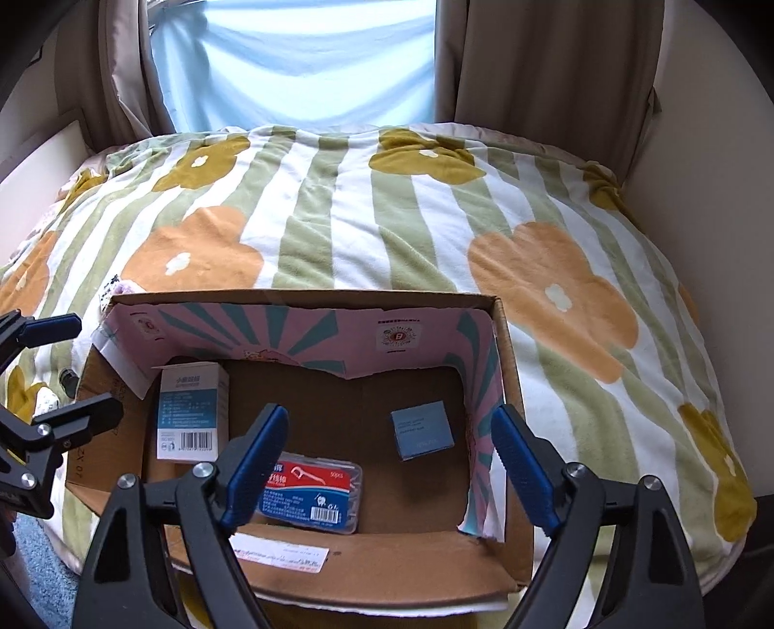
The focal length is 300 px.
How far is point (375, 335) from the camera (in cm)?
19.7
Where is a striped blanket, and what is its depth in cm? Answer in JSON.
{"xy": [339, 218], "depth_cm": 42.4}
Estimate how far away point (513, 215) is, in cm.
43.6
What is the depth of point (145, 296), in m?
0.177
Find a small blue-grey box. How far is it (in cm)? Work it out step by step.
Pixel: (421, 431)
Edge pixels: (394, 437), (448, 422)
Size in the image = √((448 − 394)² + (437 − 422)²) = 56 px
Real size ≈ 3.7 cm
Distance = focal length × real size ÷ size in the image = 300 × 3.7 ÷ 56 = 19.8 cm
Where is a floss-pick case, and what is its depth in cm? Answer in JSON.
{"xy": [315, 489], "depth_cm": 18.1}
